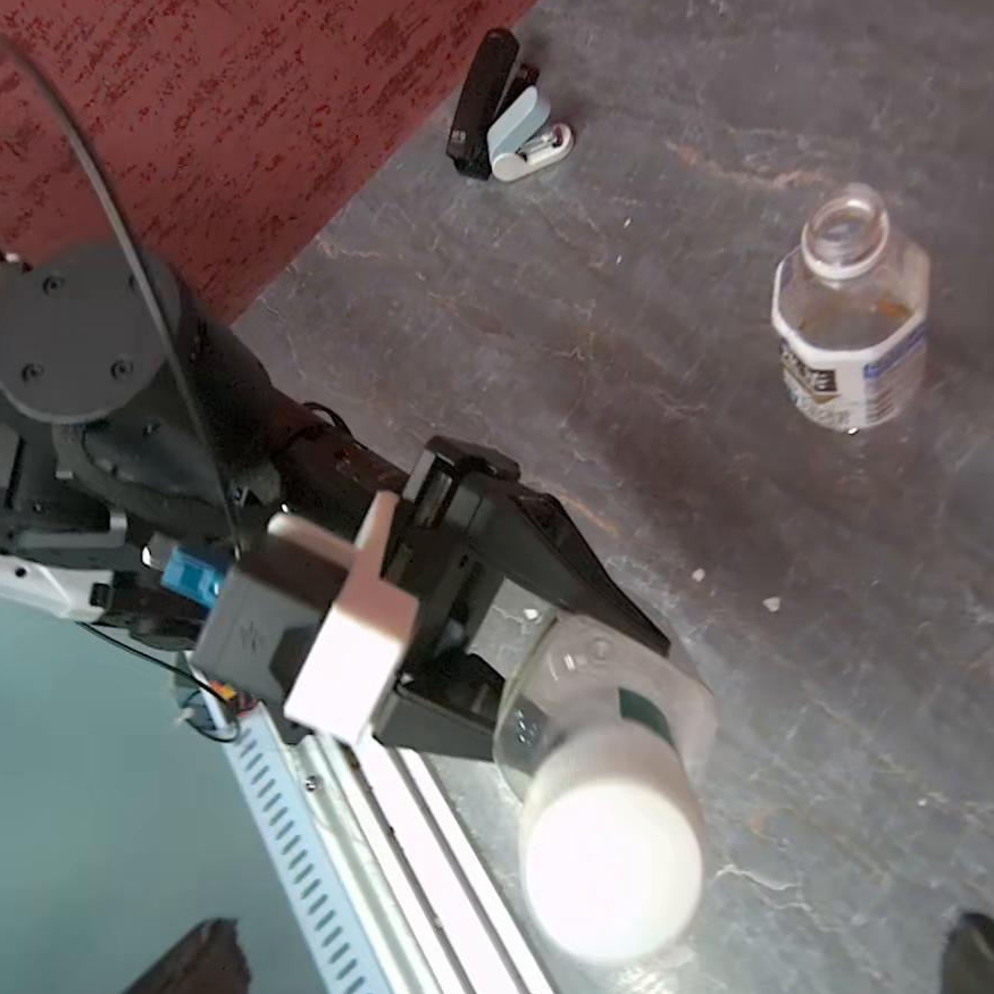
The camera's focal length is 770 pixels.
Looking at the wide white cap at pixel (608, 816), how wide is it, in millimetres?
37 mm
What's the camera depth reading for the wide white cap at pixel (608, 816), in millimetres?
154 mm
